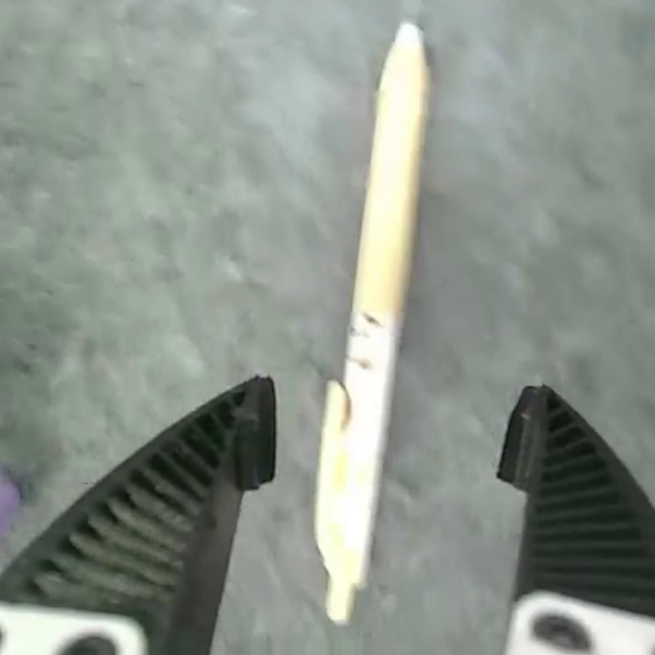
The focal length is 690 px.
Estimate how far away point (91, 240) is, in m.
0.175
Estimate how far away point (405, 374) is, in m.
0.178
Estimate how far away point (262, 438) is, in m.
0.121
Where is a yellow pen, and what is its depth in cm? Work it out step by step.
Pixel: (369, 320)
Endpoints: (328, 616), (411, 22)
Apparent size = sqrt((411 - 328)^2 + (616 - 22)^2) = 600 px
Real size ≈ 15.2 cm
Distance from the camera = focal length * real size / apparent size = 690 * 15.2 / 600 = 17.5 cm
